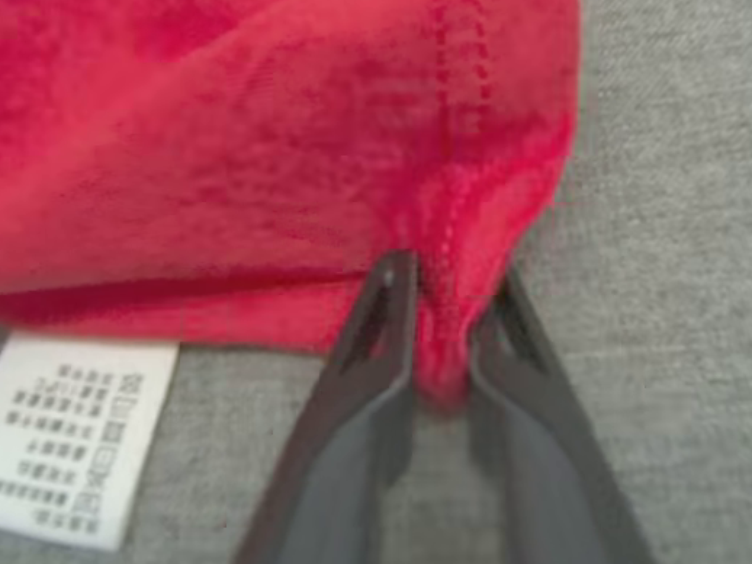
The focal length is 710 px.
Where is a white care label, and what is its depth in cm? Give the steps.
Position in the image: (47, 462)
Edge pixels: (26, 533), (83, 339)
Apparent size = √((83 - 26)² + (533 - 339)²) = 202 px
Actual size ≈ 2.4 cm
Depth = focal length · actual size / apparent size = 710 · 2.4 / 202 = 8.4 cm
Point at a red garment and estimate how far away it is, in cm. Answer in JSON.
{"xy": [35, 15], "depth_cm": 10.1}
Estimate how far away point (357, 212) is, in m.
0.094
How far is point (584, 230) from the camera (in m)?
0.094
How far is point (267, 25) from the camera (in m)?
0.085
